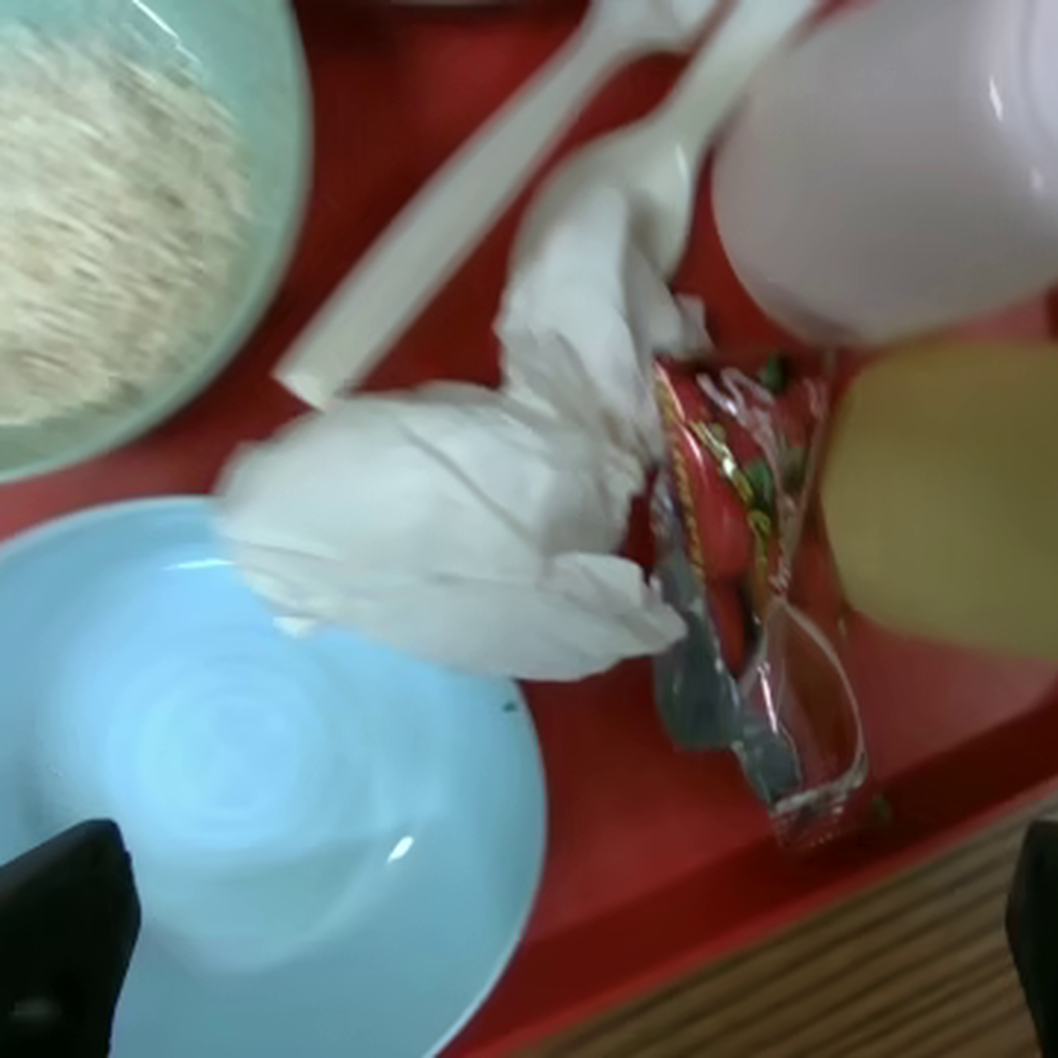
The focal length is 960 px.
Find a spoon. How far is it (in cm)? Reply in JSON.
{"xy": [648, 160], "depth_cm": 20.9}
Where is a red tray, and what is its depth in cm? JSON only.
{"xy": [674, 883], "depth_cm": 23.9}
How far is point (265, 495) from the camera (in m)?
0.15
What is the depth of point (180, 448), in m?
0.20
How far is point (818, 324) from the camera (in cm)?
22.0
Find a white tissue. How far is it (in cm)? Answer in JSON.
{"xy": [424, 512], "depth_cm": 15.2}
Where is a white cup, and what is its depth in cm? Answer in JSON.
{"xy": [980, 142], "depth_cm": 15.1}
